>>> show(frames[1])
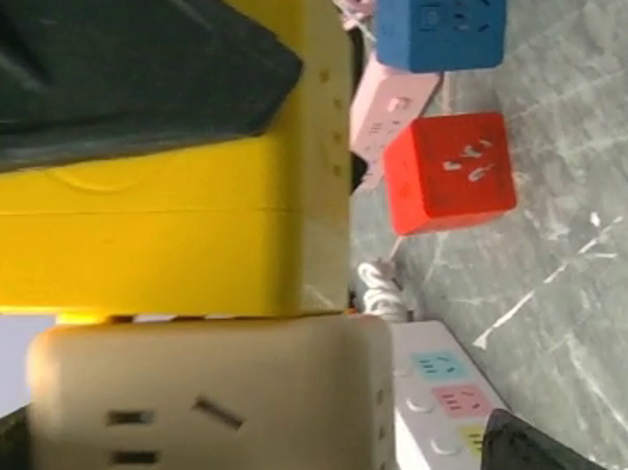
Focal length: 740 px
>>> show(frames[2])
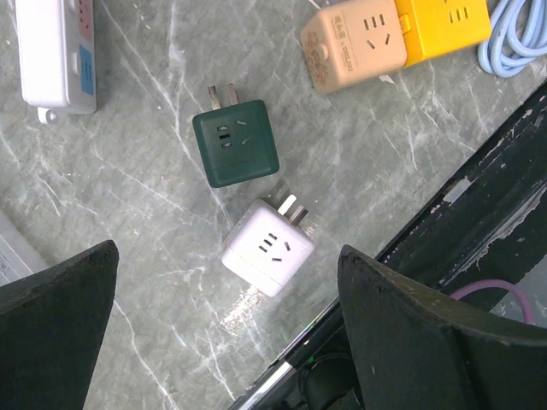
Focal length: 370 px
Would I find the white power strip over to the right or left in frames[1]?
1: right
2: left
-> 1: right
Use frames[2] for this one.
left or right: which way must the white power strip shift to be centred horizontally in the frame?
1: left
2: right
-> 2: right
